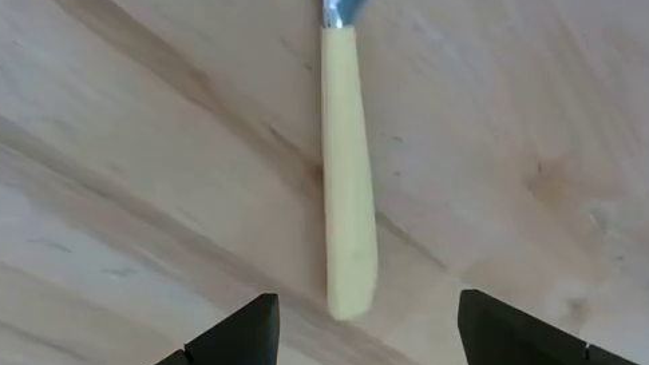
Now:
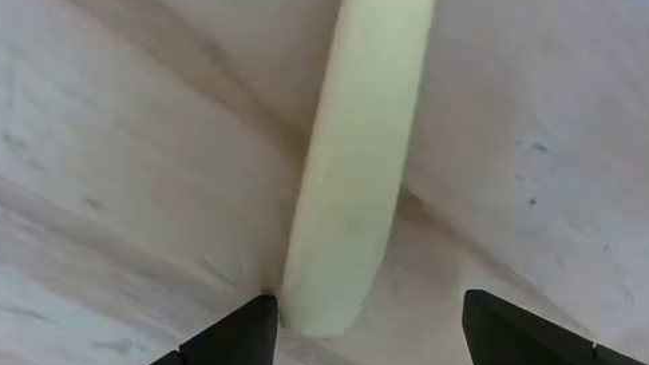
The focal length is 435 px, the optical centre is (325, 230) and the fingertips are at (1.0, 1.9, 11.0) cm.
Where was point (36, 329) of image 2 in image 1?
[61, 257]
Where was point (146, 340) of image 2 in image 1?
[141, 268]
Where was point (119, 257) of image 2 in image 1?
[124, 203]
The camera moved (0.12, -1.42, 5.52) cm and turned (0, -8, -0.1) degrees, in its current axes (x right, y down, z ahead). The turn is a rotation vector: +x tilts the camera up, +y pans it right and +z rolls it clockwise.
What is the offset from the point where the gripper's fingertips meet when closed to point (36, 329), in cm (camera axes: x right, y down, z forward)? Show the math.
Same point in image 1: (61, 257)
Lens distortion: small
With the camera's turn undone = (61, 257) rotated by (0, 8, 0.1) degrees = (138, 255)
Parallax in x = 138 − 36 = 102 px
Pixels from centre = 138 − 325 = -187 px
Depth = (focal length × move right − pixels from centre × move ahead) / parallax = (435 × 0.12 − (-187) × 5.52) / 102 = (52.2 − (-1032.24)) / 102 = 1084.44 / 102 = 10.6 cm
Right of the camera = (x − centre x) × depth / focal length = (36 − 325) × 10.6 / 435 = -7.0 cm
Down from the camera = (y − centre y) × depth / focal length = (329 − 230) × 10.6 / 435 = 2.4 cm
Offset = (right, down, depth) − fingertips = (-7.0, 2.4, 10.6) − (1.0, 1.9, 11.0) = (-8.0, 0.5, -0.4) cm
Is that point where the fingertips would close? no
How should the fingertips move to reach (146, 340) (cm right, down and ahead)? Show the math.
Same point in image 1: (141, 268)
Lens distortion: small
With the camera's turn undone = (141, 268) rotated by (0, 8, 0.1) degrees = (209, 266)
Parallax in y = 266 − 340 = -74 px
Pixels from centre = 266 − 230 = 36 px
Depth = (focal length × move down − pixels from centre × move ahead) / parallax = (435 × (-1.42) − 36 × 5.52) / (-74) = (-617.7 − 198.72) / (-74) = -816.42 / (-74) = 11.0 cm
Right of the camera = (x − centre x) × depth / focal length = (146 − 325) × 11.0 / 435 = -4.5 cm
Down from the camera = (y − centre y) × depth / focal length = (340 − 230) × 11.0 / 435 = 2.8 cm
Offset = (right, down, depth) − fingertips = (-4.5, 2.8, 11.0) − (1.0, 1.9, 11.0) = (-5.5, 0.9, 0.0) cm
Is that point where the fingertips would close? no
